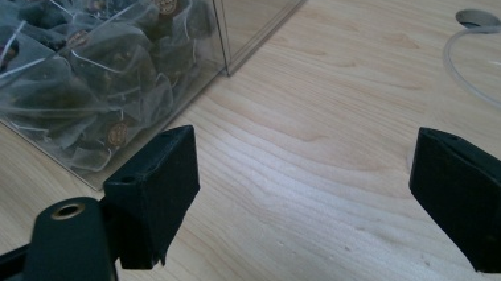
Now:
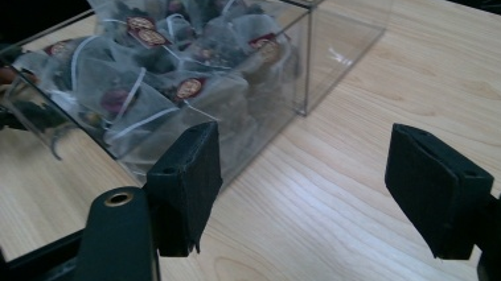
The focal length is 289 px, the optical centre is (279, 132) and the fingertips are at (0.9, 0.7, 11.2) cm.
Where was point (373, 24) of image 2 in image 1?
out of view
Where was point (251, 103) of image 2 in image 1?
[158, 59]
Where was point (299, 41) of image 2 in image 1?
out of view
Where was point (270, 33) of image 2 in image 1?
out of view
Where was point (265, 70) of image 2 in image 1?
[167, 23]
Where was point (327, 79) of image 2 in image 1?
[251, 41]
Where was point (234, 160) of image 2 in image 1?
[148, 119]
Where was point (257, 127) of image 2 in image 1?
[171, 85]
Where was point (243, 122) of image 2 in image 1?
[151, 78]
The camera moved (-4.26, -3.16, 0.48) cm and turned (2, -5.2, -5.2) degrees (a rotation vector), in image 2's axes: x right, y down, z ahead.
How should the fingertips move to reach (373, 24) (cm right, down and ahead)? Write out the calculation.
Match in image 1: out of view, so can't triangulate
Depth ~ 31.8 cm
Right of the camera ~ 10.4 cm
Down from the camera ~ -12.1 cm
From the fingertips = (right, down, depth) - fingertips = (10.4, -12.1, 31.8) - (0.9, 0.7, 11.2) = (9.5, -12.8, 20.6) cm
Between the fingers? no
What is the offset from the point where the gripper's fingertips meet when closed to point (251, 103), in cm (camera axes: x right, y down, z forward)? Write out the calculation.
Match in image 1: (158, 59)
Lens distortion: small
Corrected for the turn = (158, 59) rotated by (-2, 5.2, 5.2) degrees = (195, 63)
Disparity in x = 195 - 251 = -56 px
Pixels from centre = 195 - 279 = -84 px
Depth = (focal length * move right - pixels from centre * move ahead) / disparity = (289 * (-4.26) - (-84) * 0.48) / (-56) = (-1231.14 - (-40.32)) / (-56) = -1190.82 / (-56) = 21.3 cm
Right of the camera = (x - centre x) * depth / focal length = (251 - 279) * 21.3 / 289 = -2.1 cm
Down from the camera = (y - centre y) * depth / focal length = (103 - 132) * 21.3 / 289 = -2.1 cm
From the fingertips = (right, down, depth) - fingertips = (-2.1, -2.1, 21.3) - (0.9, 0.7, 11.2) = (-3.0, -2.8, 10.1) cm
Between the fingers? no
